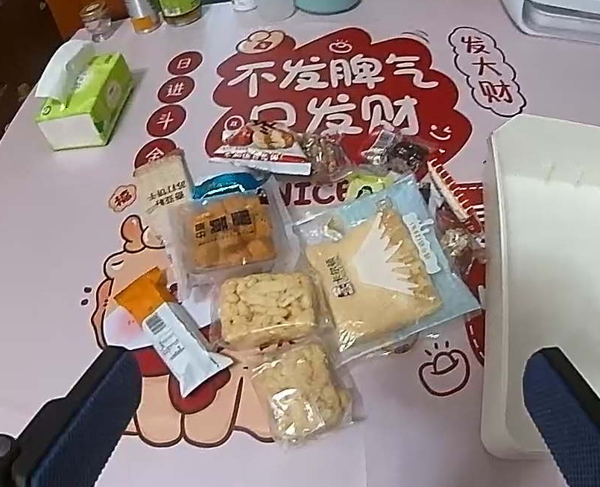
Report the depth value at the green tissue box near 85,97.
52.7 centimeters
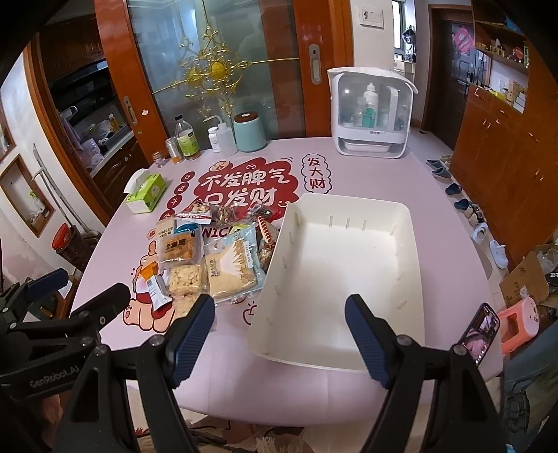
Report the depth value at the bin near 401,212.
38.0 centimeters
